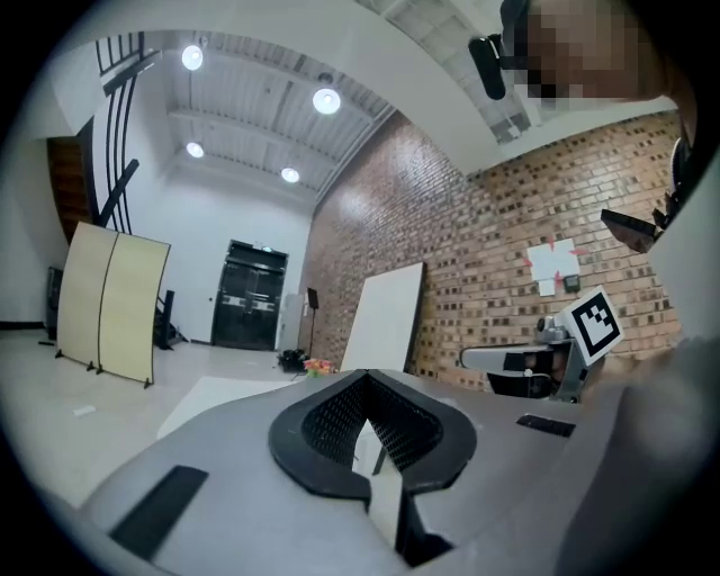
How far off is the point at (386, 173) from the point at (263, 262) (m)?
roughly 4.65m
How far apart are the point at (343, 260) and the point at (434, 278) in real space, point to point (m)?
roughly 1.92m
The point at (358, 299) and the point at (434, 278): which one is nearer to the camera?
the point at (434, 278)
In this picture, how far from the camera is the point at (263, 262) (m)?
roughly 5.10m
